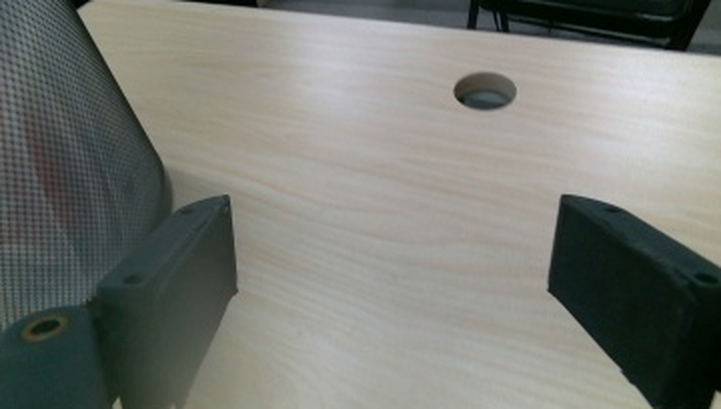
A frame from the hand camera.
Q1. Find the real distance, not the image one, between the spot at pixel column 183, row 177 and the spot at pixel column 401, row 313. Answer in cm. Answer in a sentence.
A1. From the spot at pixel column 183, row 177 to the spot at pixel column 401, row 313 it is 20.7 cm.

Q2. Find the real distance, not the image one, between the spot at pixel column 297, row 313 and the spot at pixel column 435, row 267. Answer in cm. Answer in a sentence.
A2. From the spot at pixel column 297, row 313 to the spot at pixel column 435, row 267 it is 8.8 cm.

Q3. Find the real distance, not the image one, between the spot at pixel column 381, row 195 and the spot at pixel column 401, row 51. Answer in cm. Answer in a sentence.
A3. From the spot at pixel column 381, row 195 to the spot at pixel column 401, row 51 it is 17.8 cm.

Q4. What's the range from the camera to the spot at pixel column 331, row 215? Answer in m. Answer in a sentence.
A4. The spot at pixel column 331, row 215 appears at a camera distance of 0.301 m.

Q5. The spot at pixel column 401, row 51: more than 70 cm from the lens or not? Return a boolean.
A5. false

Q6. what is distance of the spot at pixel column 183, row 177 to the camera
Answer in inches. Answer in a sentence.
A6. Looking through the camera, the spot at pixel column 183, row 177 is about 13.5 in away.

